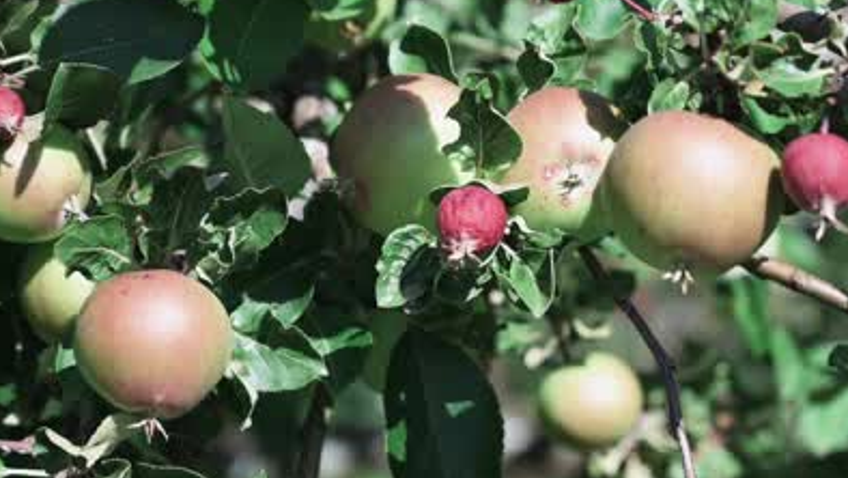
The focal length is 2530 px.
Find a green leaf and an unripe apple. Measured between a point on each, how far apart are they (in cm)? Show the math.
Green leaf: at (442, 438), depth ~ 89.7 cm
Unripe apple: at (691, 192), depth ~ 75.7 cm
Difference in the image plane ~ 11.6 cm
Depth difference = 89.7 - 75.7 = 14.0 cm
Distance = sqrt(difference in the image plane**2 + depth difference**2) = sqrt(11.6**2 + 14.0**2) = 18.2 cm
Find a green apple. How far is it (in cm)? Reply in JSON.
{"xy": [590, 401], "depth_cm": 110.1}
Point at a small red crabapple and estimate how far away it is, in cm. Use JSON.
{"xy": [823, 177], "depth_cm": 74.8}
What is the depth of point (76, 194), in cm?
82.7
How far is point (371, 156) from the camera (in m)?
0.84
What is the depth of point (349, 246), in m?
0.89
